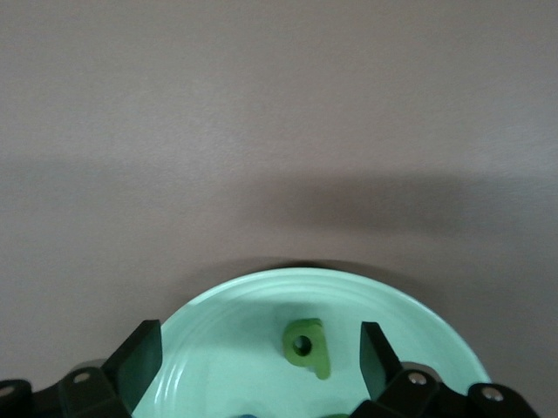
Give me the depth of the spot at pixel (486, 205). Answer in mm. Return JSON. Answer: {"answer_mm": 180}
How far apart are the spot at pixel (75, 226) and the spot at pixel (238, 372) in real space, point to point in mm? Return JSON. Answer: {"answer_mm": 129}
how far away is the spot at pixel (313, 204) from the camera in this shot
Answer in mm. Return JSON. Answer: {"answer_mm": 187}
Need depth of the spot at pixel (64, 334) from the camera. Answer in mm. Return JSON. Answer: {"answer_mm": 207}
